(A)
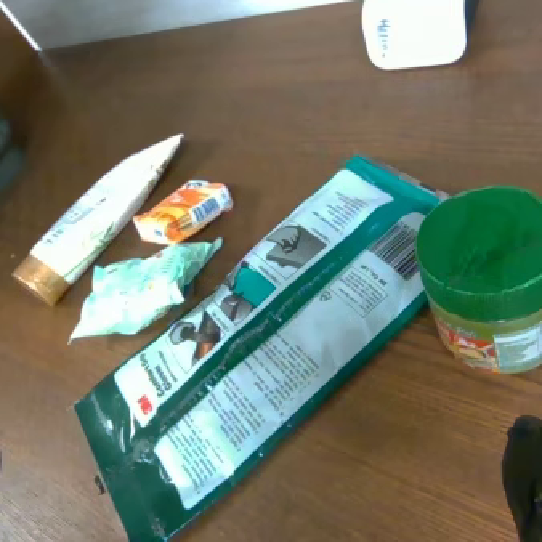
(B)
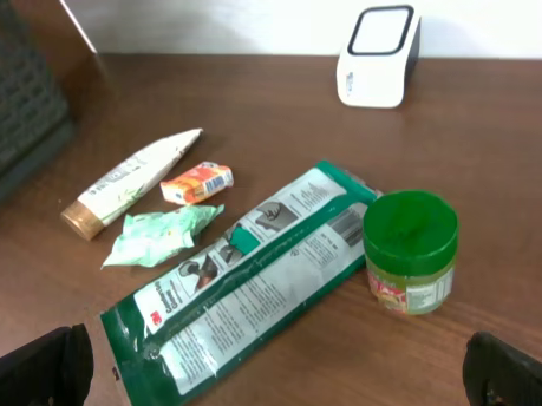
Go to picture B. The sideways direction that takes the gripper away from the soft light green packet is right.
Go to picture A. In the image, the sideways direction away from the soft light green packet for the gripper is right.
